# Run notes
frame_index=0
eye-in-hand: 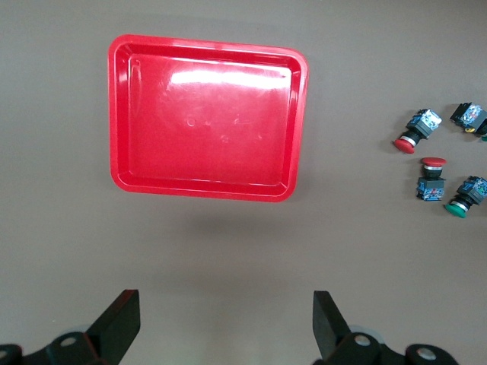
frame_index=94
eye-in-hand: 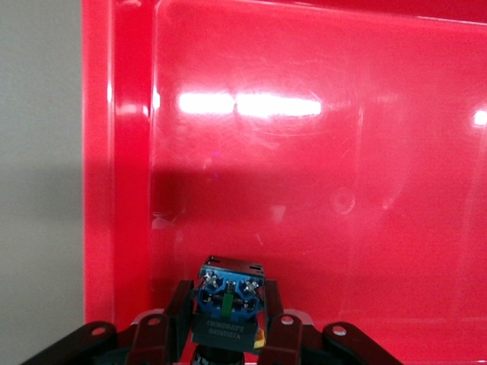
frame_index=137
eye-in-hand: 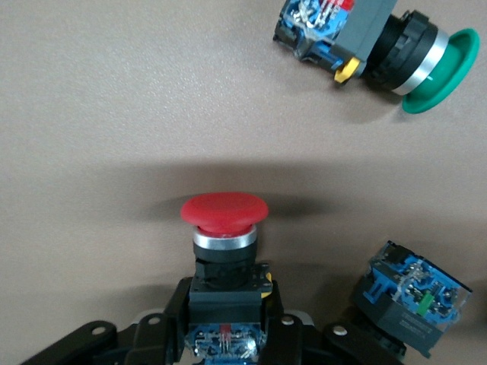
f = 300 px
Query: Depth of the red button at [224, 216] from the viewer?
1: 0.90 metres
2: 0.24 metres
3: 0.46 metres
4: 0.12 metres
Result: 4
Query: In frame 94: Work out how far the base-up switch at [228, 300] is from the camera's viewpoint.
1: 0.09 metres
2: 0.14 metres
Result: 2
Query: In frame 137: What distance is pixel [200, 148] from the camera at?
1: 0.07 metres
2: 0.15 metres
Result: 2
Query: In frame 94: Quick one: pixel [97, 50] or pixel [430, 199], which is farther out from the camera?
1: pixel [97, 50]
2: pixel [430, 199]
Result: 2
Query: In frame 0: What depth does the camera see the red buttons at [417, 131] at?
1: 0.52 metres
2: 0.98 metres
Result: 1
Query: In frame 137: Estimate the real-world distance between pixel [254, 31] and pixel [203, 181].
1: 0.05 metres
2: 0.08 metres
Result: 2
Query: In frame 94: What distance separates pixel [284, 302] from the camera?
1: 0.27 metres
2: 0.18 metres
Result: 2
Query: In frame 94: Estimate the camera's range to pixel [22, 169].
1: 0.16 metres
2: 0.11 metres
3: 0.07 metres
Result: 1
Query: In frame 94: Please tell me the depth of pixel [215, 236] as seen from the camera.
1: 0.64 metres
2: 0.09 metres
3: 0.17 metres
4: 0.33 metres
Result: 3
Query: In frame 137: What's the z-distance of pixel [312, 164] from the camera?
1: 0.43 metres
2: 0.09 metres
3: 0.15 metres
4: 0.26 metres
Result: 3
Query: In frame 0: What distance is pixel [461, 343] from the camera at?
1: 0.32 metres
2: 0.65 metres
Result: 2
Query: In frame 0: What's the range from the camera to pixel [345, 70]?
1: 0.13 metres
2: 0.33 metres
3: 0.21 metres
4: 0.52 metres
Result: 4
